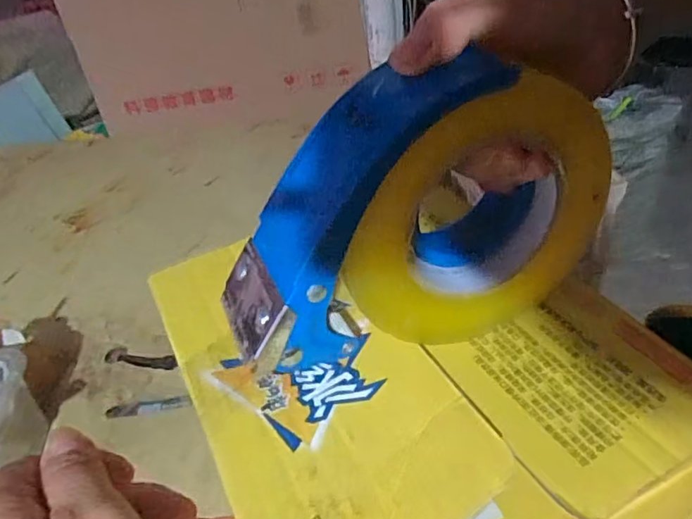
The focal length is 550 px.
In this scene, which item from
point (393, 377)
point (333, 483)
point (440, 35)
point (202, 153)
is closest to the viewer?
point (440, 35)

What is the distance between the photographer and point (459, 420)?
23.6cm

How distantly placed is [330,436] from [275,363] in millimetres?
41

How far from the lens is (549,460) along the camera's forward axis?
228mm

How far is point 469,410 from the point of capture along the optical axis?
0.781 feet

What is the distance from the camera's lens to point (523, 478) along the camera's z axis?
8.86 inches

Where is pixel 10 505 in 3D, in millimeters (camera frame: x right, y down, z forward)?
(-117, 86, 218)

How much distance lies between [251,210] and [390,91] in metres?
1.117

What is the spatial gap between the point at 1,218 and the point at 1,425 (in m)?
0.766

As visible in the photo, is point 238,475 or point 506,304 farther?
point 506,304

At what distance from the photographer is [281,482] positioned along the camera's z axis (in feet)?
0.776

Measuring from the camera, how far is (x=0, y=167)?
147.4 centimetres

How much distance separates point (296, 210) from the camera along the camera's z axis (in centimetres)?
23.1

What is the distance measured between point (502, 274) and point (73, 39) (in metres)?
2.311

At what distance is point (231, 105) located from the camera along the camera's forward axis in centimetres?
211.0

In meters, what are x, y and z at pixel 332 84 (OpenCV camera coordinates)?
(-0.046, -0.698, 2.144)

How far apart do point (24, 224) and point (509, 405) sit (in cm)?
136.6

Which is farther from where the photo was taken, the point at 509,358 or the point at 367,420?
the point at 509,358

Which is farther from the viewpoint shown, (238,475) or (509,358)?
(509,358)

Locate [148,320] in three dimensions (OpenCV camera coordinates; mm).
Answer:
(-340, 102, 1021)

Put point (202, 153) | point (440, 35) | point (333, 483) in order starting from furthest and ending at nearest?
point (202, 153)
point (333, 483)
point (440, 35)

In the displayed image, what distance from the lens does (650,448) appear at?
22.2cm

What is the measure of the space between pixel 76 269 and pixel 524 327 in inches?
43.08
